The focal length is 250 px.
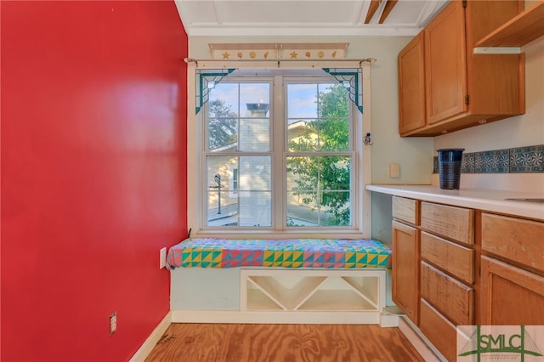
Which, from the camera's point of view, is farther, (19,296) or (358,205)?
(358,205)

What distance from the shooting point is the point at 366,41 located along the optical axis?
7.11 ft

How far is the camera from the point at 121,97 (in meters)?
1.26

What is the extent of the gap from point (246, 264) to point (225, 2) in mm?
2050

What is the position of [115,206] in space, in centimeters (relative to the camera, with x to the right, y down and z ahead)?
(-77, 13, 121)

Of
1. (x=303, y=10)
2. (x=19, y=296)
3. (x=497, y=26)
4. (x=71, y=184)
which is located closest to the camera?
(x=19, y=296)

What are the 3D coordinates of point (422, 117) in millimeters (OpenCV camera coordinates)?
(1112, -467, 1808)

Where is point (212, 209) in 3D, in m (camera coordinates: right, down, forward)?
(-0.56, 0.27, 2.31)

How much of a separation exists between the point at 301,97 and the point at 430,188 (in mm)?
1321

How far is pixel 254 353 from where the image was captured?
4.98 feet

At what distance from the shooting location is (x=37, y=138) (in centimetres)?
82

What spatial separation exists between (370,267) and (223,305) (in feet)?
3.68

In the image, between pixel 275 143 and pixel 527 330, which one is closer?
pixel 527 330

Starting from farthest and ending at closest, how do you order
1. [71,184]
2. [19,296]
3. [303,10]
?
1. [303,10]
2. [71,184]
3. [19,296]

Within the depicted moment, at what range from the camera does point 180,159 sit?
2.06 metres

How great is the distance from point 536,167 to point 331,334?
157cm

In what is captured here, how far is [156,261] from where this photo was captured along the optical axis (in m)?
1.65

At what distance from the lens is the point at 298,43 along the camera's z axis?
2.10 meters

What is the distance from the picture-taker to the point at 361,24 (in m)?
2.12

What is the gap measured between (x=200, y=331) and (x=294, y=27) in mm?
2552

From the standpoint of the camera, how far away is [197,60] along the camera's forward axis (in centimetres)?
210

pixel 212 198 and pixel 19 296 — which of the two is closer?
pixel 19 296

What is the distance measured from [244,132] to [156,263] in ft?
4.33
